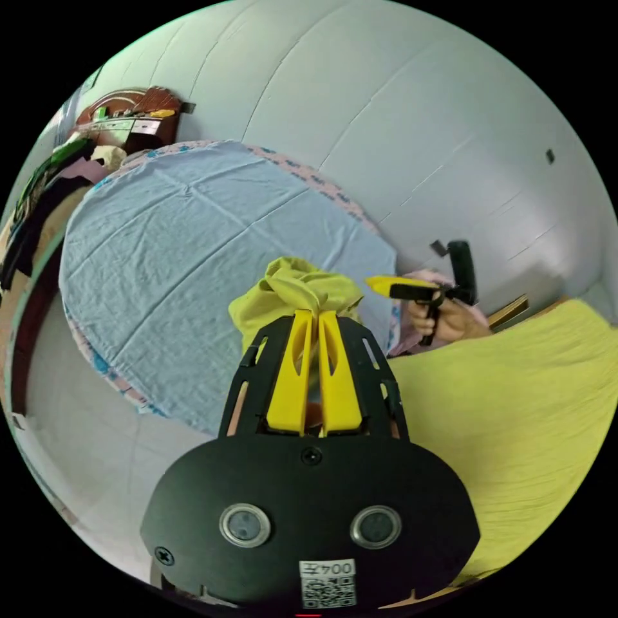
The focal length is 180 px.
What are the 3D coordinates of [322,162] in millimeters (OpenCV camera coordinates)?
(77, -1094, 1035)

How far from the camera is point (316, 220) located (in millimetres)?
771

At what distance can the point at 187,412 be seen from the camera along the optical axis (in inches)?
11.34

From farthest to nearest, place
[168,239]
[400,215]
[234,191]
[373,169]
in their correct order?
[400,215]
[373,169]
[234,191]
[168,239]

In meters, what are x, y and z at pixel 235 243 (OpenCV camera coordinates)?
(-0.238, -0.222, 0.515)

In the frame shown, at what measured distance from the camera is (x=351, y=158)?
969mm

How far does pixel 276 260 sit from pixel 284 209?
33.1cm

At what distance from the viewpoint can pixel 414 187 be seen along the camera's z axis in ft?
3.36

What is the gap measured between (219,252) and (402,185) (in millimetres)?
1340

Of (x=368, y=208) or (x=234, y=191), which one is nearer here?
(x=234, y=191)

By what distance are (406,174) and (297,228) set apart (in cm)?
102.5

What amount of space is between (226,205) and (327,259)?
17.21 inches

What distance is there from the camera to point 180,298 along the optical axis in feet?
1.22

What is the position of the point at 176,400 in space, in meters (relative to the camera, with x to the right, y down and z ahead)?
(-0.280, 0.175, 0.287)

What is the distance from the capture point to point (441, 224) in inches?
46.96

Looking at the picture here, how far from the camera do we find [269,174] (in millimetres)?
776

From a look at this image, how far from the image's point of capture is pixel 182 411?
284mm

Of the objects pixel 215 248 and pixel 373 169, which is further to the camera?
pixel 373 169

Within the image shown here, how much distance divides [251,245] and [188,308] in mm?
283

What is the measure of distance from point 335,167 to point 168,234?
3.942ft

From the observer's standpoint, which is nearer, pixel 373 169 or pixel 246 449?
pixel 246 449

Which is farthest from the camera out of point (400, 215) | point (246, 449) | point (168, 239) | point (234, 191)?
point (400, 215)

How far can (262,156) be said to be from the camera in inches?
33.52
